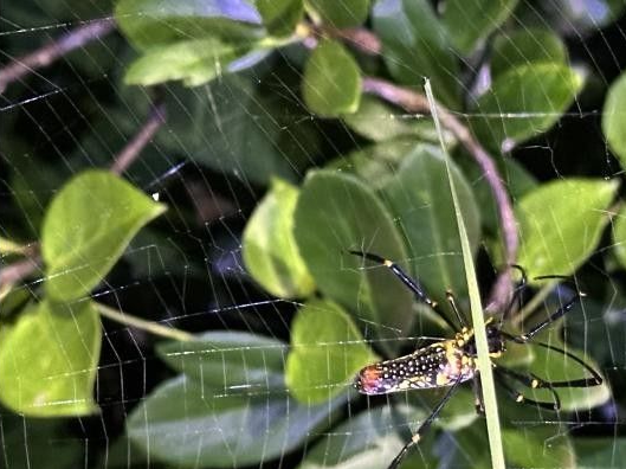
In this picture, how far from the camera is the spider located at column 457, row 365?
about 0.389m

Give me the depth of the spot at pixel column 389, row 321.
about 0.395m

Tell me the distance from the viewpoint to the spot at pixel column 111, row 431.
about 0.385m

Not the pixel distance, the real one: how far is the spider located at column 457, row 365 from the spot at pixel column 421, row 11?
about 0.122m

0.49m — is the spot at pixel column 421, row 11 closer than that to the camera? (yes/no)
yes

What's the camera's distance to the spot at pixel column 291, row 447?
about 0.394m

what's the real distance the spot at pixel column 291, row 447 to the spot at pixel column 389, row 321
about 0.056m

